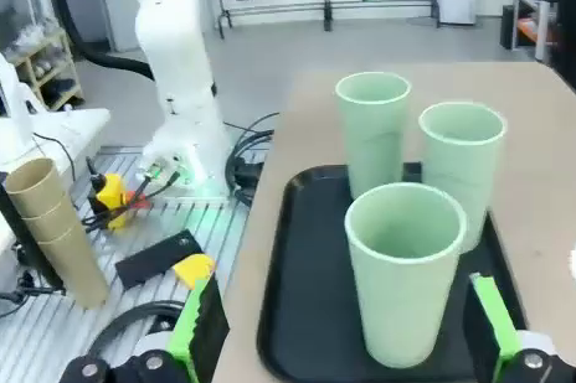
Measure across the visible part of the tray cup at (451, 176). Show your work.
True size ≈ 7.4 cm
Edge pixels: (422, 176), (494, 176)
Size in pixels = 494 − 422 = 72 px
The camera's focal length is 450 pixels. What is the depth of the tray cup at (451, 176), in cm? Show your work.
Depth = focal length × true size / size in pixels = 450 × 7.4 / 72 = 46.2 cm
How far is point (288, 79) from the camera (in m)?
3.04
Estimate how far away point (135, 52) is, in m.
3.96
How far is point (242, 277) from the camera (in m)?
0.49
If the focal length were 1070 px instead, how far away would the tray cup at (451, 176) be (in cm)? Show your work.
Depth = focal length × true size / size in pixels = 1070 × 7.4 / 72 = 110.0 cm
